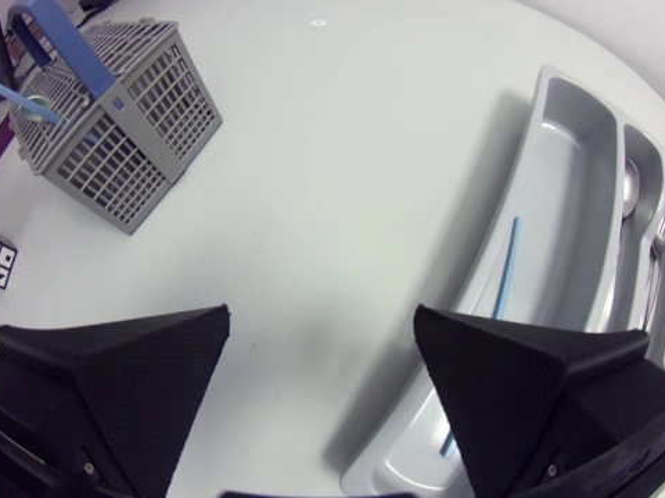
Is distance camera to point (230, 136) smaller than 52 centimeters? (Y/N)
Y

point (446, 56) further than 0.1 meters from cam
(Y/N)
Y

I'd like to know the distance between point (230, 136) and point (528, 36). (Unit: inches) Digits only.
16.2

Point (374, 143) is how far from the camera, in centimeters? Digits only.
24.9

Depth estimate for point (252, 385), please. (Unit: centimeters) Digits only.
19.5

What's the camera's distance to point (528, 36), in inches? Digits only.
11.6

